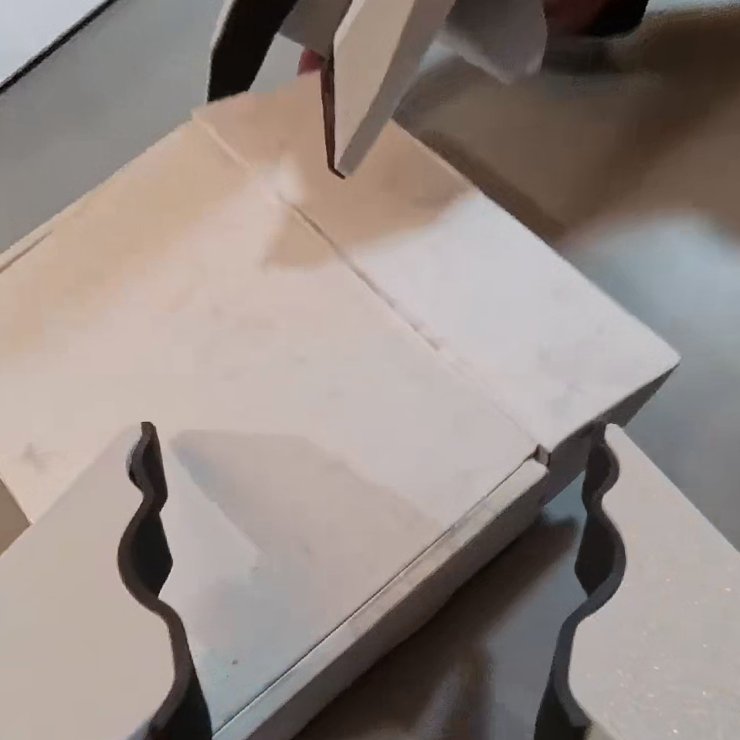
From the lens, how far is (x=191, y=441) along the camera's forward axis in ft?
0.50

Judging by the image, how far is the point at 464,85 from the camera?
0.28m

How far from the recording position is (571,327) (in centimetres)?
15.7

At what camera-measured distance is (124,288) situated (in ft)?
0.59

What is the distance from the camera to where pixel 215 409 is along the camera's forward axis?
6.16 inches

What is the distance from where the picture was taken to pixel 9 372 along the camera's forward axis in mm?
174

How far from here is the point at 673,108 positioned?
250mm

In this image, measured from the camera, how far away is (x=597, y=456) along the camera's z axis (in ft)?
0.41
